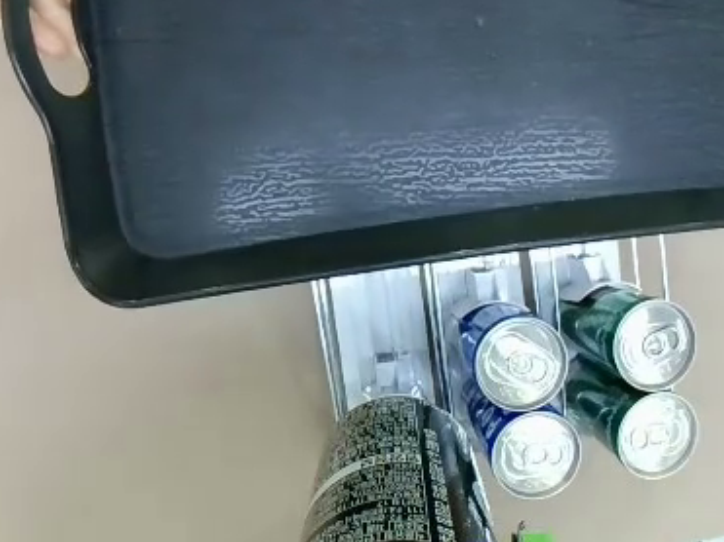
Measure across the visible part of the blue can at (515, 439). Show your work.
Real span ≈ 4.3 cm
Edge pixels: (501, 484), (525, 412)
Apparent span = sqrt((525 - 501)^2 + (484 - 412)^2) = 76 px
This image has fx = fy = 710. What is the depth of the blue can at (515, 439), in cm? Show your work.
Depth = focal length * real span / apparent span = 710 * 4.3 / 76 = 40.2 cm
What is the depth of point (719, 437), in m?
0.52
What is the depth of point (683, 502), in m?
0.53
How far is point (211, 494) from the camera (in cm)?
54.0
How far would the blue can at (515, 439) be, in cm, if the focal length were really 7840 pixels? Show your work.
Depth = focal length * real span / apparent span = 7840 * 4.3 / 76 = 443.6 cm
